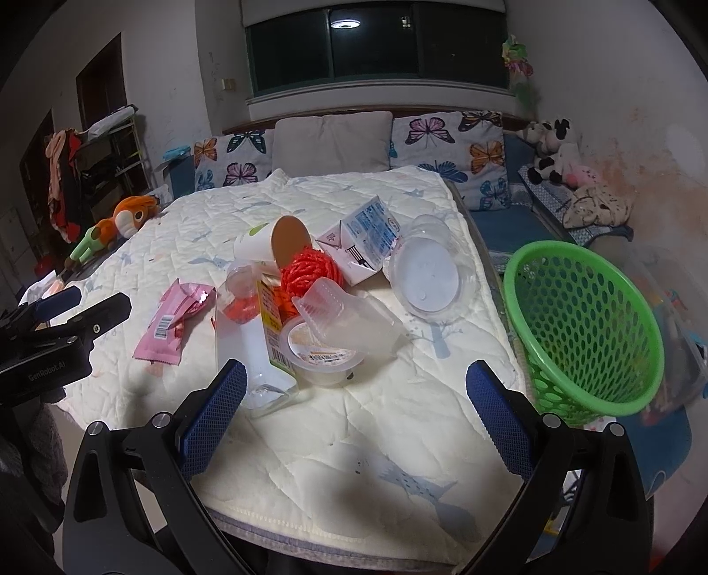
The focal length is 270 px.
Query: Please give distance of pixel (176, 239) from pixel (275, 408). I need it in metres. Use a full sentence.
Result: Measured point to point, pixel (176, 239) and pixel (275, 408) are 0.459 metres apart.
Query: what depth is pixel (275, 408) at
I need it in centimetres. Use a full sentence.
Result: The depth of pixel (275, 408) is 19.5 centimetres.
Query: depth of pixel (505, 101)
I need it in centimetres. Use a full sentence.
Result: From the lens, pixel (505, 101) is about 145.6 centimetres away.
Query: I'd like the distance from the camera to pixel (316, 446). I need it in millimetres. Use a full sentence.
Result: Pixel (316, 446) appears at a camera distance of 170 millimetres.
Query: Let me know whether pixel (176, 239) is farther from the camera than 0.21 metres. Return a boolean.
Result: True
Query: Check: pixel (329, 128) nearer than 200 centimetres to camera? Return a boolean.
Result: True
